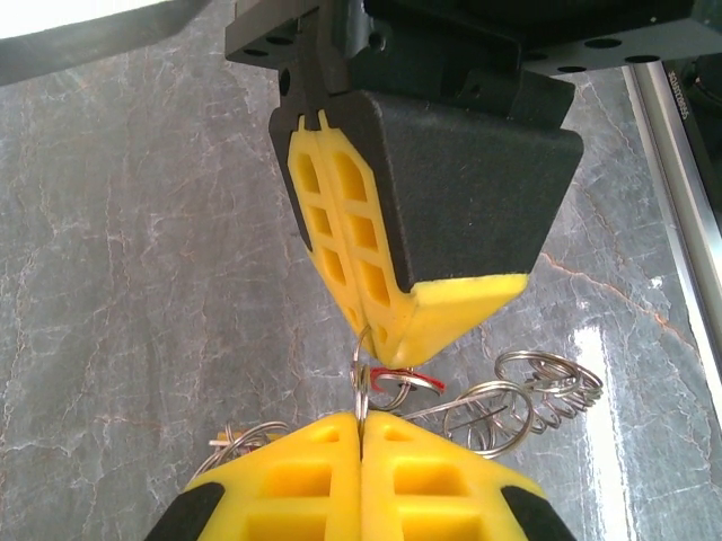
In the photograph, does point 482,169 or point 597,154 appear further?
point 597,154

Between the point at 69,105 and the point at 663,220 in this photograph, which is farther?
the point at 69,105

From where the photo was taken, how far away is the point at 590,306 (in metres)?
0.250

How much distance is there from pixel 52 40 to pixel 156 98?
1.138 feet

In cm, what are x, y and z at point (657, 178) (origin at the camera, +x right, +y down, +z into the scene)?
(19.4, -6.0, 28.3)

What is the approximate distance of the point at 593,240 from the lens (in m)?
0.268

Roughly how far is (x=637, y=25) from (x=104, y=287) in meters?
0.307

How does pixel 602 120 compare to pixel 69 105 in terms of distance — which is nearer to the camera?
pixel 602 120

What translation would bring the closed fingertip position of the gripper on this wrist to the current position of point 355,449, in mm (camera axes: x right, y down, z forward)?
(-1, -5, -19)

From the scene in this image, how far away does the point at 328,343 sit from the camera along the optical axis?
0.843 feet

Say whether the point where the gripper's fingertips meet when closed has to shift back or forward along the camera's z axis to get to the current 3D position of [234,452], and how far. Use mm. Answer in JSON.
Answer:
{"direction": "forward", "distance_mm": 141}

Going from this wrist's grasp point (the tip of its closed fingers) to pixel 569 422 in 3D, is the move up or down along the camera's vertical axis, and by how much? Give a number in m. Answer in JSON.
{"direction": "down", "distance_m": 0.042}

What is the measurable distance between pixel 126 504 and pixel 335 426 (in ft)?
0.680

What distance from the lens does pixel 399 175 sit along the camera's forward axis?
78 millimetres

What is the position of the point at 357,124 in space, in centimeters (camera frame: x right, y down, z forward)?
(0.0, -2.6, 8.0)

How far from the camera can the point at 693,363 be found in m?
0.231

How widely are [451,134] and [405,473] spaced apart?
2.35 inches

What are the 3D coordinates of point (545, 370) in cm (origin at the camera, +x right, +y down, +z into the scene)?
(10.0, 5.2, 23.3)

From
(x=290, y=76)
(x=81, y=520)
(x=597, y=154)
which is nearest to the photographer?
(x=290, y=76)

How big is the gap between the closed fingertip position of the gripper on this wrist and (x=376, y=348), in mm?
26

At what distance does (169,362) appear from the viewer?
10.29 inches

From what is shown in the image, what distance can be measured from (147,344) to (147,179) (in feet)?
0.426

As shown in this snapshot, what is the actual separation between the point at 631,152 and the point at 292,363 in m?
0.260

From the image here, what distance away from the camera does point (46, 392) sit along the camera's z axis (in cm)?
26.1

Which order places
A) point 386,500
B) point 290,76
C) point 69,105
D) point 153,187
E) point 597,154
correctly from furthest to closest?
point 69,105 → point 153,187 → point 597,154 → point 290,76 → point 386,500

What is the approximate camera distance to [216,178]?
1.053ft

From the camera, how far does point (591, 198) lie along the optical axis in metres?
0.281
